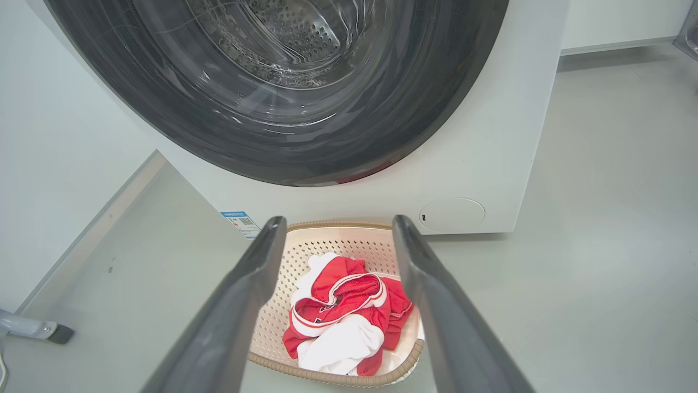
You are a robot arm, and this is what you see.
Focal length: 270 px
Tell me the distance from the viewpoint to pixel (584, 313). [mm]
approximately 410 mm
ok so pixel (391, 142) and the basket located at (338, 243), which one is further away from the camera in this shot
the basket located at (338, 243)
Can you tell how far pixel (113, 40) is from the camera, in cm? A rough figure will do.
approximately 32 cm
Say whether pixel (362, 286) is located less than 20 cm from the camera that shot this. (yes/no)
no
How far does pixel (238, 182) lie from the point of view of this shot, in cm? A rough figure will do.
approximately 51 cm
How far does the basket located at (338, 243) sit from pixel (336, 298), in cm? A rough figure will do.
approximately 10 cm
